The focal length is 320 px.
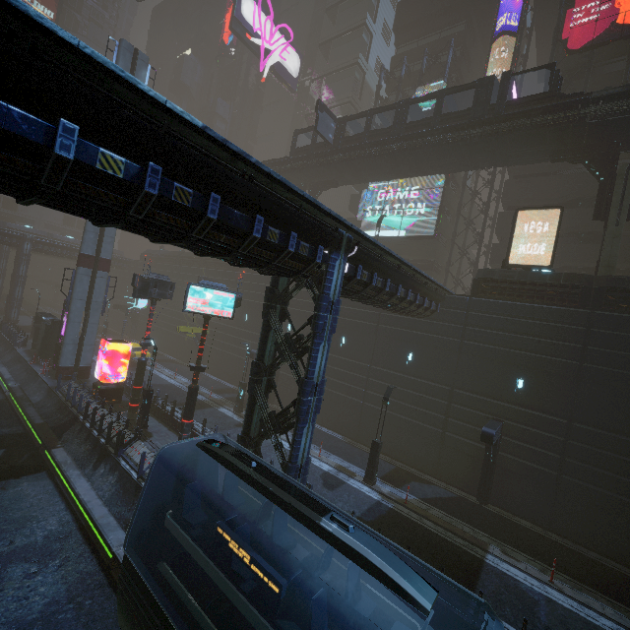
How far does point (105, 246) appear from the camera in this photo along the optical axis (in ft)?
84.4

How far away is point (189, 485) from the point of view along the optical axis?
25.9 feet

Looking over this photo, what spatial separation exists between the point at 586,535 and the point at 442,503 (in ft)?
22.5

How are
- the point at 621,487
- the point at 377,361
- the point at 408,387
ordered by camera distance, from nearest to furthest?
1. the point at 621,487
2. the point at 408,387
3. the point at 377,361

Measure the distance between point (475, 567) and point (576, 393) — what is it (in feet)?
34.3

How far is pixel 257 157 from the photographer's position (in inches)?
2329

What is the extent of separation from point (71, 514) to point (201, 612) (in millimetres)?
10450

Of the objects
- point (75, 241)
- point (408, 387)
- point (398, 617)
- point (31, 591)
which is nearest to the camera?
point (398, 617)

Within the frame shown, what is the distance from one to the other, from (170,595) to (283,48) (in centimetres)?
6609

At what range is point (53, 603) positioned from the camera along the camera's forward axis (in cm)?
952

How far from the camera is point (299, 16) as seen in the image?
56438 mm

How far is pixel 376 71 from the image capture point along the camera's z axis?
51938mm

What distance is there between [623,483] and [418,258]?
80.5 ft

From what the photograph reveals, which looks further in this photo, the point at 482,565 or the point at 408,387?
the point at 408,387

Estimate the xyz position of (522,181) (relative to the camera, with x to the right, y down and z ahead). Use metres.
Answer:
(18.86, -12.14, 28.67)

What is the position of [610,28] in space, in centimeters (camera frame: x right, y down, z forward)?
(2320, -2250, 2470)

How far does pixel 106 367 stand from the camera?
2700 cm

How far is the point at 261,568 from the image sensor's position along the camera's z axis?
5633 millimetres

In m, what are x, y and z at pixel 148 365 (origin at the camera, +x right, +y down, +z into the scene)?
(-18.24, 5.54, 34.44)

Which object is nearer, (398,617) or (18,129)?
(18,129)

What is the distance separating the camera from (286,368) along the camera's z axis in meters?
28.9

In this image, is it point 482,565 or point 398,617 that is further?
point 482,565

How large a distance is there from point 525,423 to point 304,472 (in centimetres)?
1380
